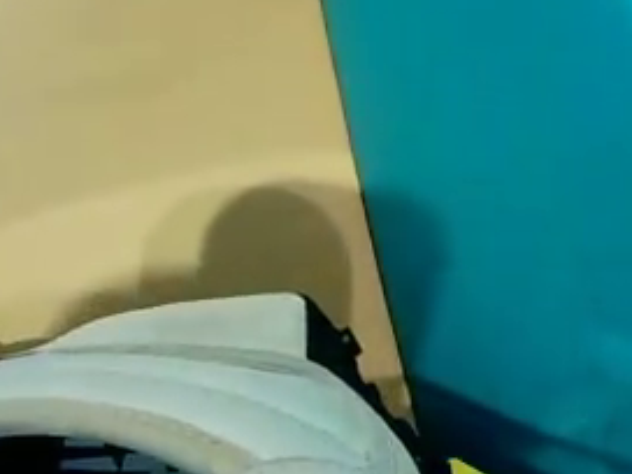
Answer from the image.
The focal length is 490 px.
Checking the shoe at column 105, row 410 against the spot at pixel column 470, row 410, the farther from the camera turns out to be the spot at pixel column 470, row 410.
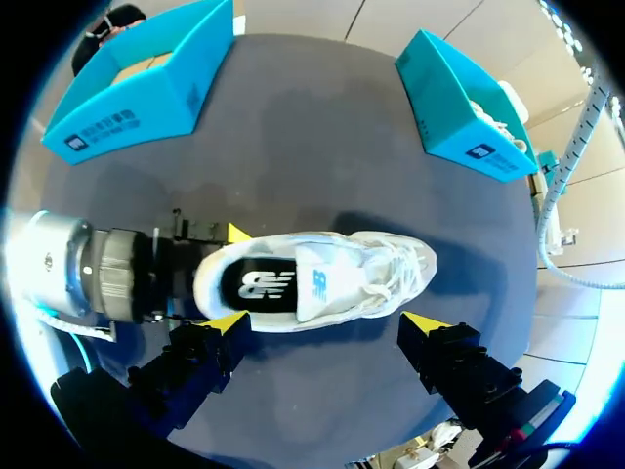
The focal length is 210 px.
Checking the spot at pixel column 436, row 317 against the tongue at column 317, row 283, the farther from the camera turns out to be the spot at pixel column 436, row 317.
